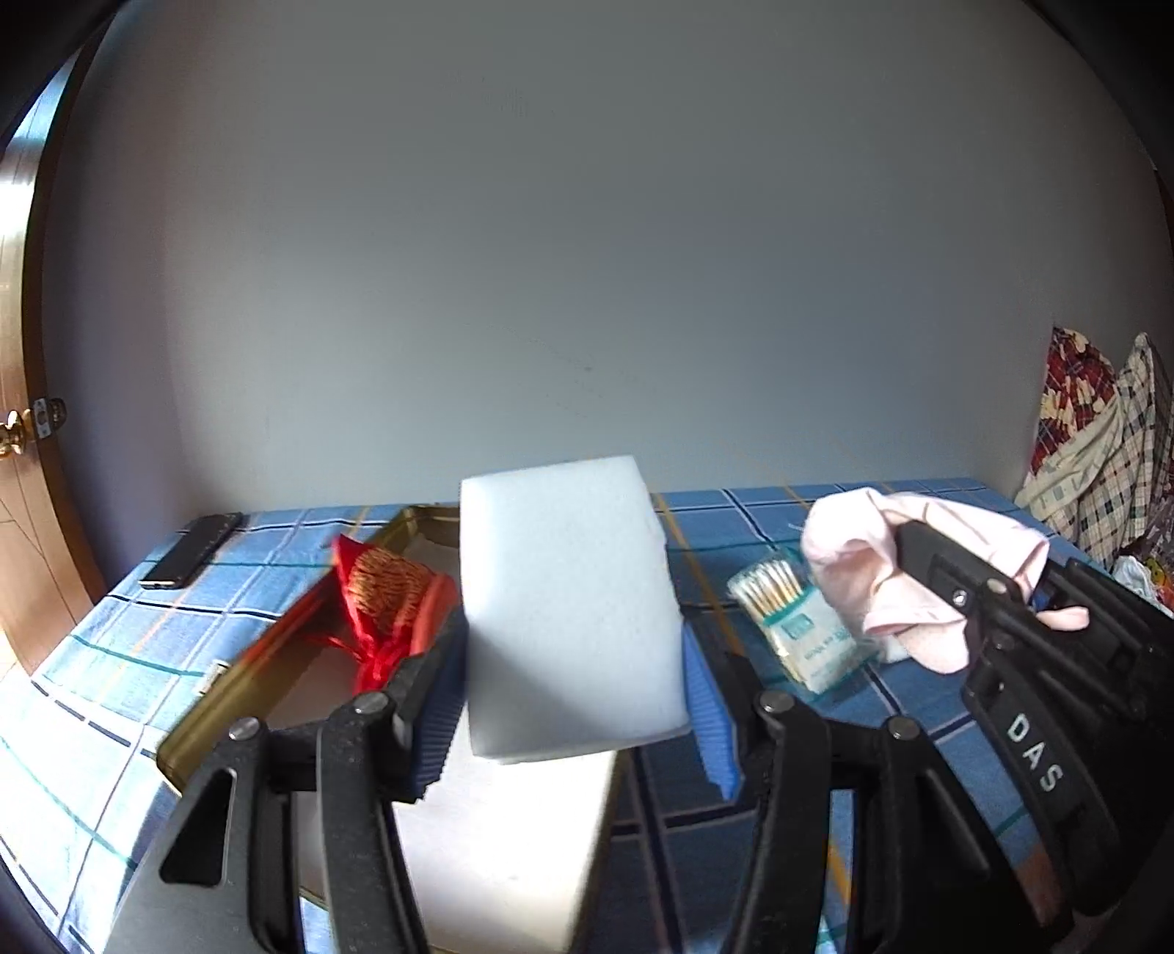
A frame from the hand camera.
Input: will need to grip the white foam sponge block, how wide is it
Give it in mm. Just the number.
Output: 53
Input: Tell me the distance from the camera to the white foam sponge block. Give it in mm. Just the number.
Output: 109
